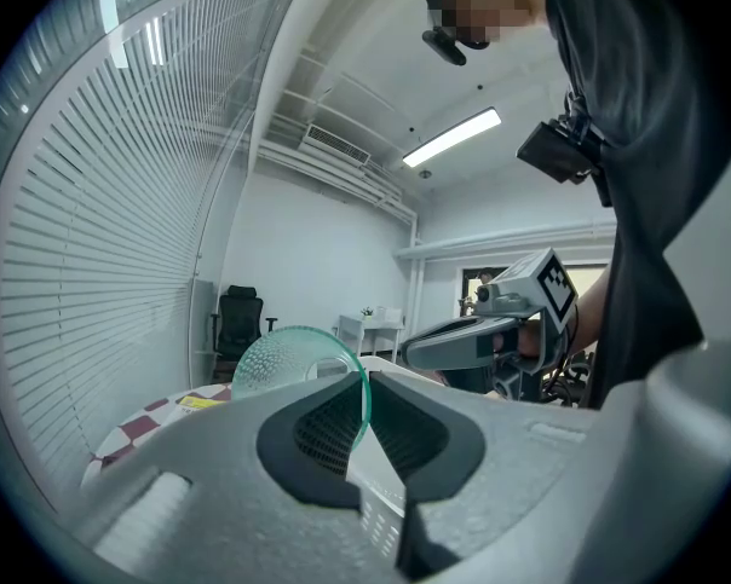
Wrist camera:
Operator: Relative to pixel x=362, y=325, how far back does pixel x=390, y=181 sit?
[A] 1.4 feet [B] 0.8 feet [C] 0.5 feet
Robot: [A] 1.4 feet
Operator: Relative to pixel x=262, y=301, how far back does pixel x=437, y=218 sit?
[A] 3.5 feet [B] 1.7 feet
Robot: [A] 3.5 feet
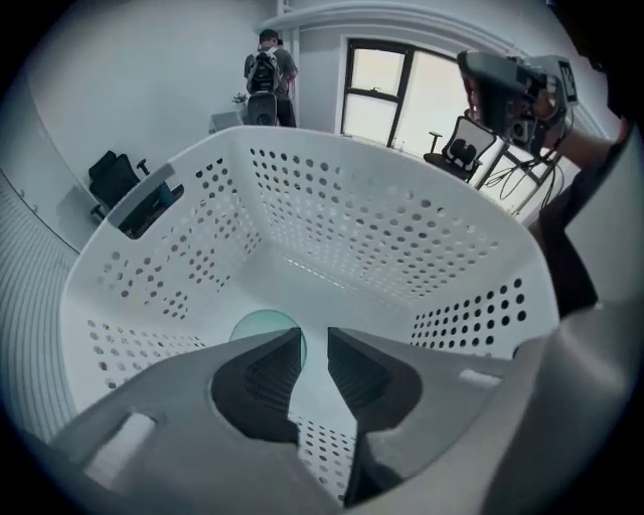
Operator: Relative to pixel x=371, y=185, how far back does pixel x=320, y=191 sit?
[A] 0.1 feet [B] 0.2 feet
Robot: [A] 0.1 feet
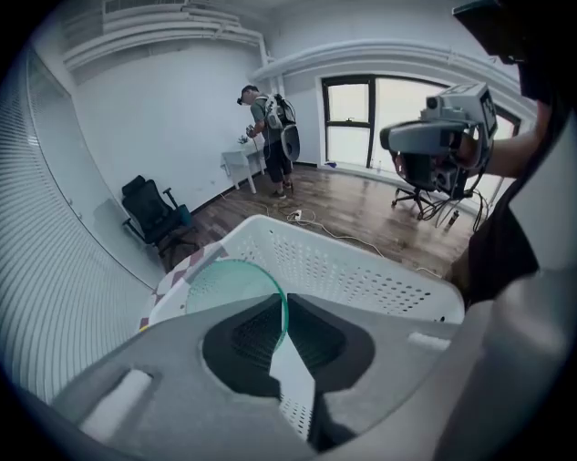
Operator: Relative to the basket near x=361, y=270, how far back does pixel x=383, y=204 sit?
[A] 5.0 feet [B] 1.5 feet [C] 3.3 feet [D] 2.3 feet
Robot: [A] 5.0 feet
